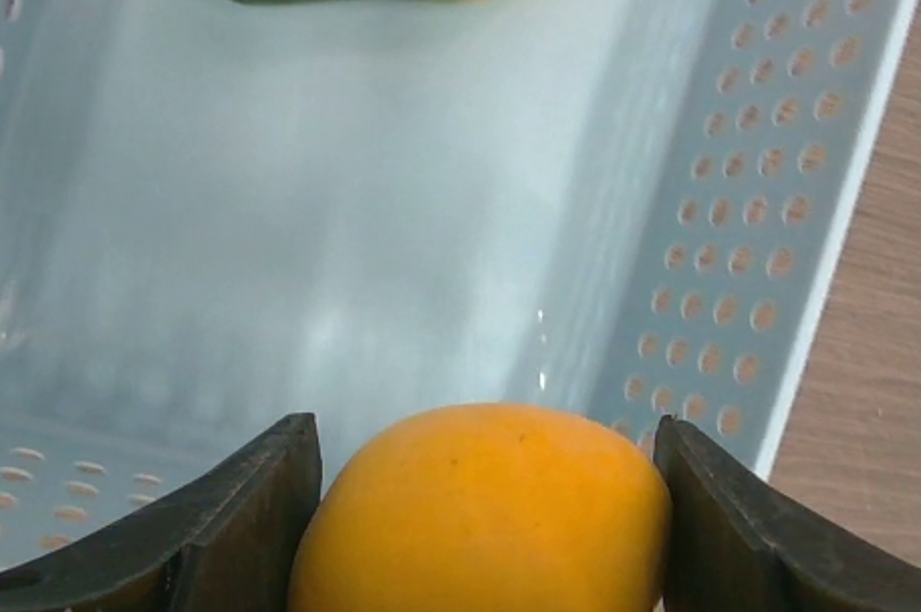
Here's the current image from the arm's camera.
Input: Is the basket at (160, 216) currently to the left of your hand? Answer yes or no.
Output: yes
Input: Relative position in the image: is the fruit at (478, 568) right or left of the basket at (160, 216)?
Output: right
Input: The fruit at (478, 568) is fixed in place. Closer to the camera or farther from it: which way does the basket at (160, 216) have to go to reach it?
Output: closer
Input: I need the image direction: is the fruit at (478, 568) up or down from the basket at (160, 216) in this shot?
Output: down
